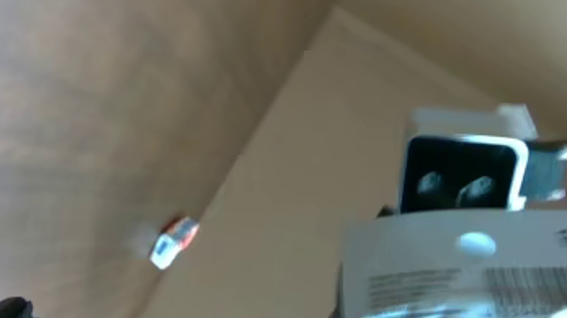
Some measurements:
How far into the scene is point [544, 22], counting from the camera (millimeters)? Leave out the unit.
639

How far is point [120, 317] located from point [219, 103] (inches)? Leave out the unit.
15.2

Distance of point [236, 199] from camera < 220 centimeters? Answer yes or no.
yes

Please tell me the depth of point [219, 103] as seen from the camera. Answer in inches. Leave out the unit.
25.3

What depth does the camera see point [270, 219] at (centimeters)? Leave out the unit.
95.0

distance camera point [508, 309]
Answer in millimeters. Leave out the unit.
128

